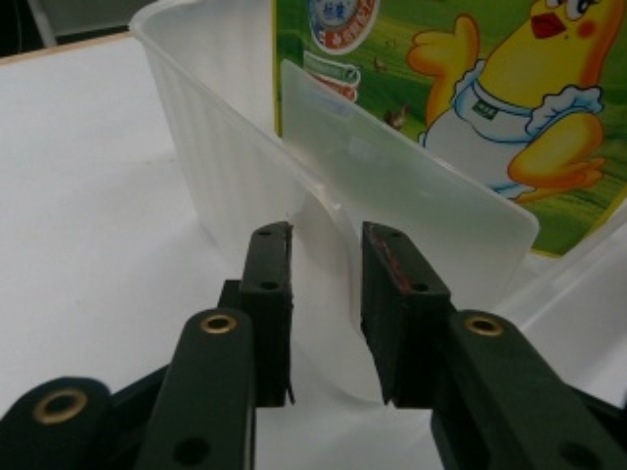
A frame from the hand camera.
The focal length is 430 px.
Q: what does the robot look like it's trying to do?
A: It seems to be lining up to grip the edge of a translucent plastic bin.
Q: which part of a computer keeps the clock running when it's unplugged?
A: The CMOS battery
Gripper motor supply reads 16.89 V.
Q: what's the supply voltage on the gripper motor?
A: The gripper motor supply is at 16.89 V.
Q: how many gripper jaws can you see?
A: There are two gripper jaws in view.
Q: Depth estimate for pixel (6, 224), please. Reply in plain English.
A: The camera is 0.193m from pixel (6, 224).
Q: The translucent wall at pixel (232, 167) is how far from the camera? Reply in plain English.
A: Estimated at 0.115m.
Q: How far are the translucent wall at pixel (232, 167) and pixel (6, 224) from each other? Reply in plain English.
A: roughly 0.148m
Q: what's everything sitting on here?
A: It's all on a plain white tabletop.
